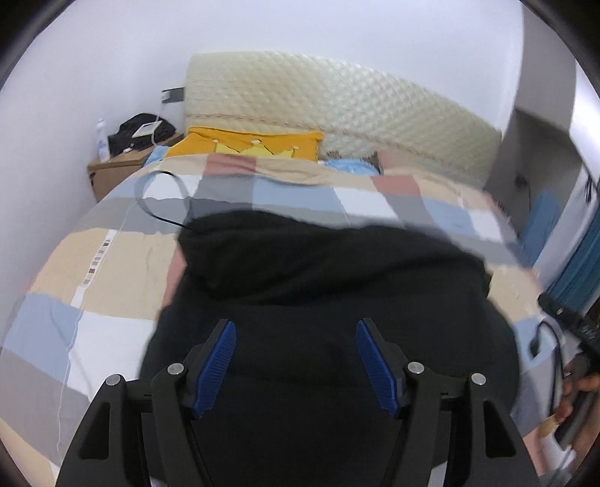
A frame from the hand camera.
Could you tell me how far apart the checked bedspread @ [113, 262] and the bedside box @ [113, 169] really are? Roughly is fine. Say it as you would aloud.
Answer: Twenty-nine inches.
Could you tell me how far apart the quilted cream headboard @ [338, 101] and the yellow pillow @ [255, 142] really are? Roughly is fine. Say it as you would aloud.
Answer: Seventeen inches.
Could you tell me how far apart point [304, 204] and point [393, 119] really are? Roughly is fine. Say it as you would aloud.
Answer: Twenty-eight inches.
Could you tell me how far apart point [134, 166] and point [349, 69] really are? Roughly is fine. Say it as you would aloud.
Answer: Forty-one inches.
